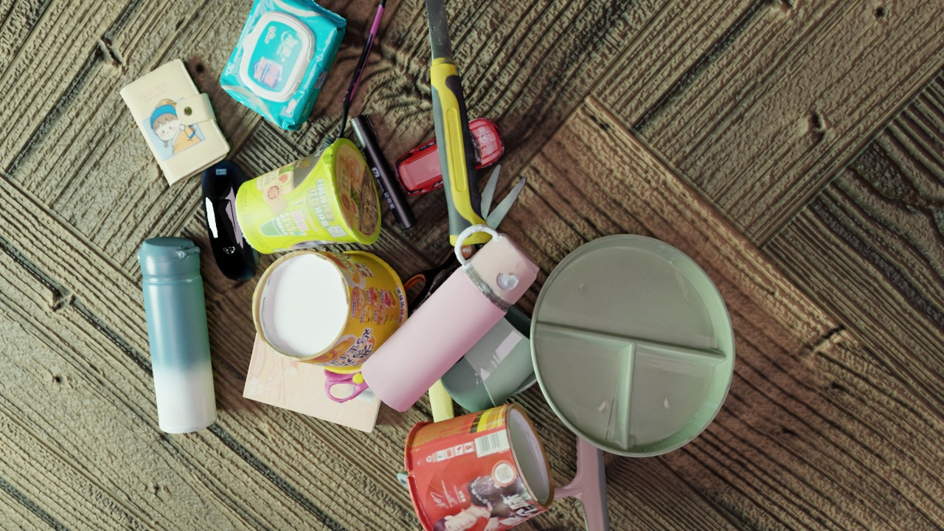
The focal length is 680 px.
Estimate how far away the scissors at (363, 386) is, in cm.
76.0
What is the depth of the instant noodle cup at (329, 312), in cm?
70.3
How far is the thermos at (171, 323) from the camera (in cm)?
76.9
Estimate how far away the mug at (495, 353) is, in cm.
74.6
